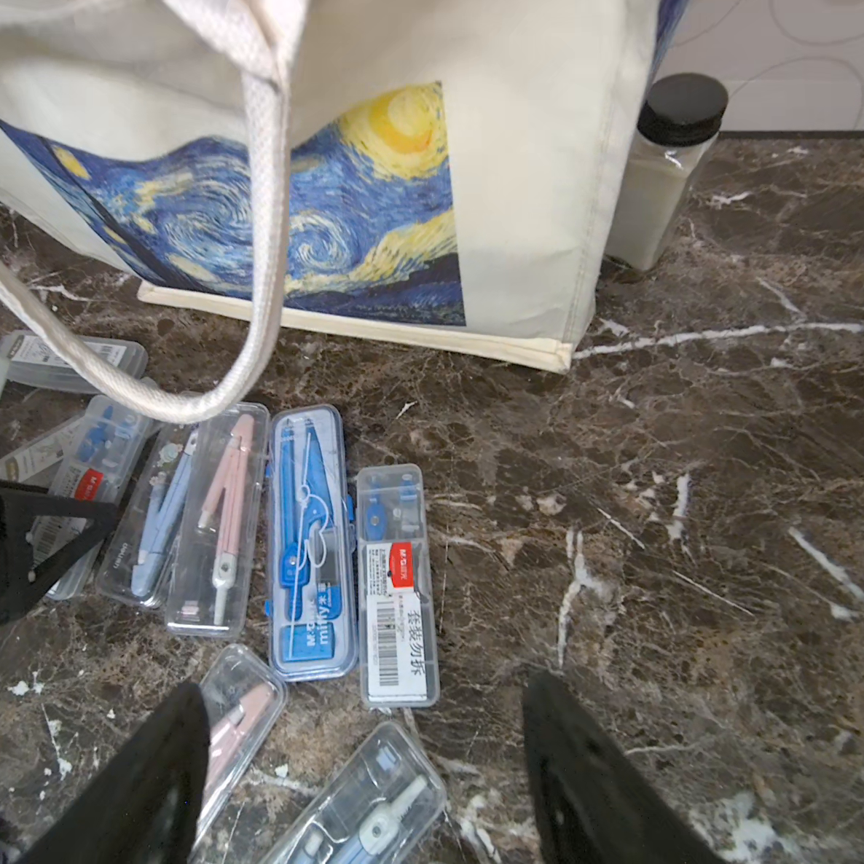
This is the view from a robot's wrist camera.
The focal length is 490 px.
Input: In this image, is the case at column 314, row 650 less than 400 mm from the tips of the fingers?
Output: yes
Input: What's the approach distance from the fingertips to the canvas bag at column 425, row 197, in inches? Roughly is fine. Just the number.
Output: 7
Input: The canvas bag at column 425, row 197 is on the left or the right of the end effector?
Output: right
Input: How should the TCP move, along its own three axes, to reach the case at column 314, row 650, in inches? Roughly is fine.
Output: 1 to the left; 5 down; 5 forward
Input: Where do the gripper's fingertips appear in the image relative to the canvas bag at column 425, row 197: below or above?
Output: below
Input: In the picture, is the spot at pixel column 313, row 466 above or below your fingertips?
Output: above
